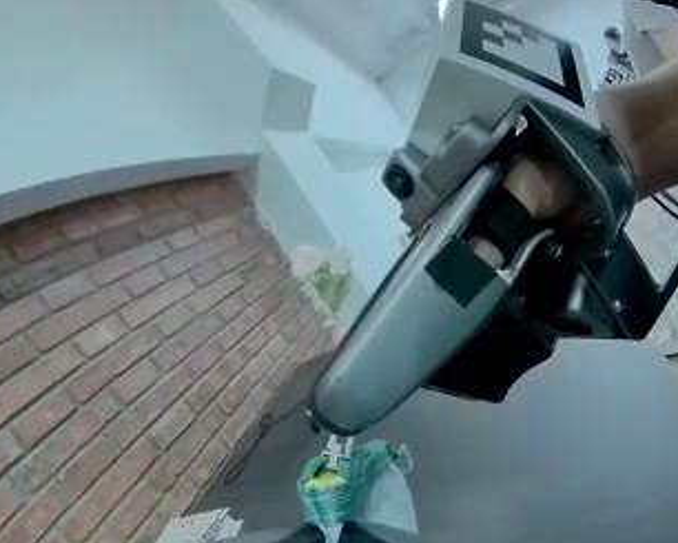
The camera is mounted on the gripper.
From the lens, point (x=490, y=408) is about 0.385 m away.
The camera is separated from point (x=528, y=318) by 0.152 m.
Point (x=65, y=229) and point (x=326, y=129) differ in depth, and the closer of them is point (x=65, y=229).
